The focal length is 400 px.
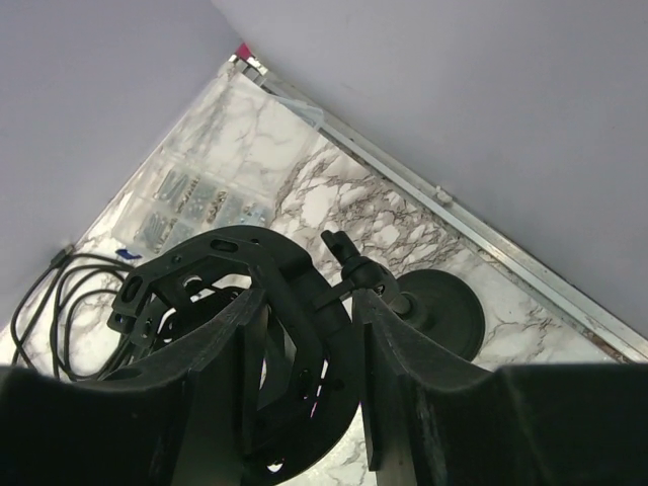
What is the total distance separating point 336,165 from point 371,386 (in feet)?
1.37

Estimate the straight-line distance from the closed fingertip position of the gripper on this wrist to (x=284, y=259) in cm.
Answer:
2.1

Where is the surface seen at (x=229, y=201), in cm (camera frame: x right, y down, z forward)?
(-12.9, -5.7, 52.8)

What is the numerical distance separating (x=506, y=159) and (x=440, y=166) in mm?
119

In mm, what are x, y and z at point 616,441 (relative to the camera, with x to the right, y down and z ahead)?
(22, 15, 29)

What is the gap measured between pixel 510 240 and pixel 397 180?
14.4 centimetres

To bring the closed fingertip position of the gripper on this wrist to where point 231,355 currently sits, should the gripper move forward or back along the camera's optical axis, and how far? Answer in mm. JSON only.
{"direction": "back", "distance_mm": 56}

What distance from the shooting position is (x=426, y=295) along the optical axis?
405 mm

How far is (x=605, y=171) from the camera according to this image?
0.23m

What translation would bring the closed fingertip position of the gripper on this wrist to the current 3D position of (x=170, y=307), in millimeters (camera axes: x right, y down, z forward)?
(-57, 5, 11)

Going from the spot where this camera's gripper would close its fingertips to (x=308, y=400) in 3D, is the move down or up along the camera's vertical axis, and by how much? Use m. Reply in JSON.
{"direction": "down", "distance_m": 0.034}

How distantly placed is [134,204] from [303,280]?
521mm

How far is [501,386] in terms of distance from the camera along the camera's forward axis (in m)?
0.03

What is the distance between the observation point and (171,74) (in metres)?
0.56

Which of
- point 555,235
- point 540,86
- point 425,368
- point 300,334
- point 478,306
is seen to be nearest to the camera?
point 425,368

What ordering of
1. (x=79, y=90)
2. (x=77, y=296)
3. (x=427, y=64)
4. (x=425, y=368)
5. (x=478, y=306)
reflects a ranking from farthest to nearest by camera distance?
(x=77, y=296) → (x=79, y=90) → (x=478, y=306) → (x=427, y=64) → (x=425, y=368)

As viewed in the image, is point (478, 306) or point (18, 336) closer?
point (478, 306)

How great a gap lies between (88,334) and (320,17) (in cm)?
51.7

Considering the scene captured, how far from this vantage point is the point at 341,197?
0.48 meters

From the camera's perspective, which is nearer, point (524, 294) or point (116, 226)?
point (524, 294)

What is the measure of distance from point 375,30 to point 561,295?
0.30 m

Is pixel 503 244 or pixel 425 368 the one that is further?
pixel 503 244

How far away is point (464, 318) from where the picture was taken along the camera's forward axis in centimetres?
38.7

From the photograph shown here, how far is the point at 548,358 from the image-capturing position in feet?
1.21

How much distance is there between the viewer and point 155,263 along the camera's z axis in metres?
0.16

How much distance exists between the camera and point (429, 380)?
0.07 meters

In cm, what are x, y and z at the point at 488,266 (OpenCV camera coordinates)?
(16.6, 2.2, 40.6)
